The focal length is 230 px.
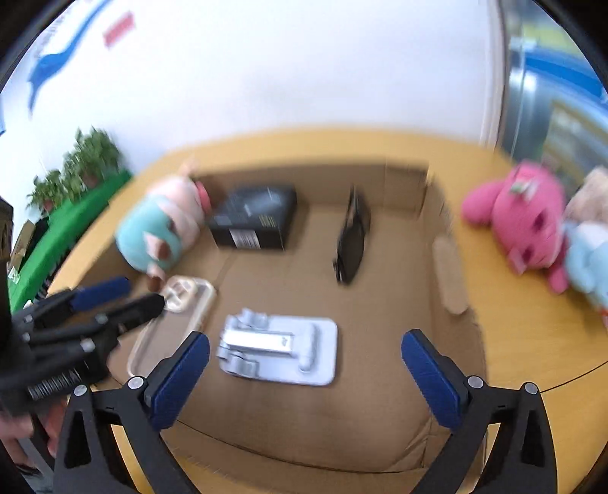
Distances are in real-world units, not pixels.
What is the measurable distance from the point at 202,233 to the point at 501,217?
1.485 feet

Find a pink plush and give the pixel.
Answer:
(524, 217)

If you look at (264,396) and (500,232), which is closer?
(264,396)

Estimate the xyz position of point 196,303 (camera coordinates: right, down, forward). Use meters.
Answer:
(-0.129, 0.048, 0.258)

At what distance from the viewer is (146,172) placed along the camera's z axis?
0.710 meters

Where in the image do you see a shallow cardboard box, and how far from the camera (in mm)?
(448, 281), 160 mm

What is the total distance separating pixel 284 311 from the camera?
241 mm

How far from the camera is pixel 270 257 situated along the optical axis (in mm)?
296

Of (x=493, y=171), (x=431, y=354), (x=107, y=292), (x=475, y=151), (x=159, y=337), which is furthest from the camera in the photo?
(x=475, y=151)

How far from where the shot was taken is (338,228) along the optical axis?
31.4 centimetres

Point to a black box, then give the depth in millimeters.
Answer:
(255, 217), 286 millimeters

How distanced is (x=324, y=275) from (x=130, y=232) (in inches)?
10.10

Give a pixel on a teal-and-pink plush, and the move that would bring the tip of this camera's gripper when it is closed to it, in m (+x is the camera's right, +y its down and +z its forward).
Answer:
(160, 228), offset (-0.183, -0.081, 0.125)

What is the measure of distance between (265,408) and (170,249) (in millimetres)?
213

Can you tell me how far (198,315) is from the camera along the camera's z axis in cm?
23.7

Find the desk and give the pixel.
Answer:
(532, 342)

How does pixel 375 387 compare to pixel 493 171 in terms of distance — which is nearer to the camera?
pixel 375 387

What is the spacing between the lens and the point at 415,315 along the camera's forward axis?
214mm

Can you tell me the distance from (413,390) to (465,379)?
0.439 ft

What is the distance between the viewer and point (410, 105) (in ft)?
1.856

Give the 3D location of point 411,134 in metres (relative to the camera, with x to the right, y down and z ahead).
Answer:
(0.335, -0.399, 0.584)

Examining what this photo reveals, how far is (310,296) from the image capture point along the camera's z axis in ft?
0.818

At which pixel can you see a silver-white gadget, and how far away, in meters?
(277, 348), 0.188 meters
